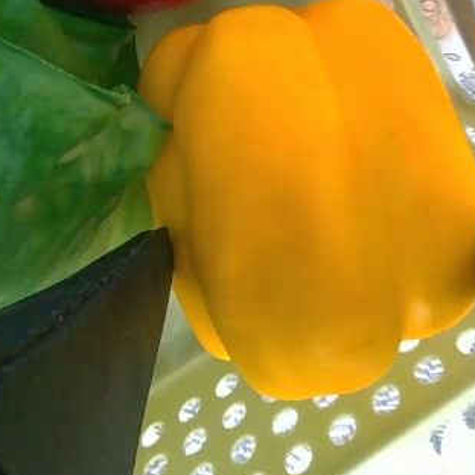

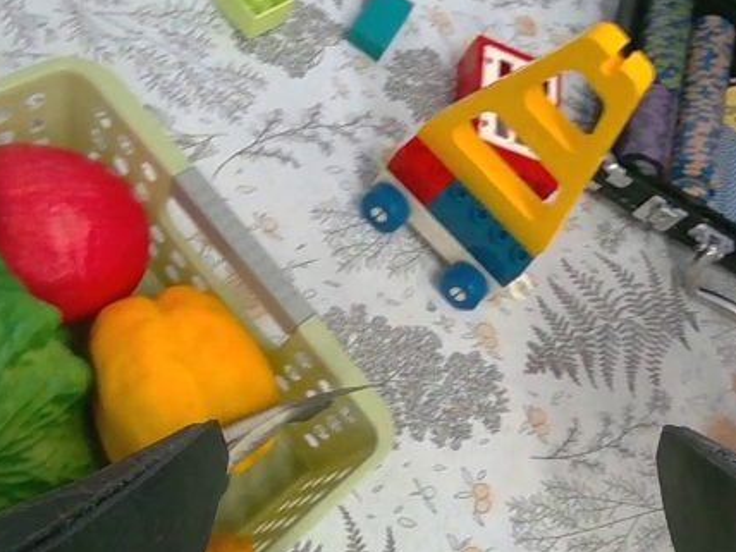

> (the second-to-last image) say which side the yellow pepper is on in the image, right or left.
right
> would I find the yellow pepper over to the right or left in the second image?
left
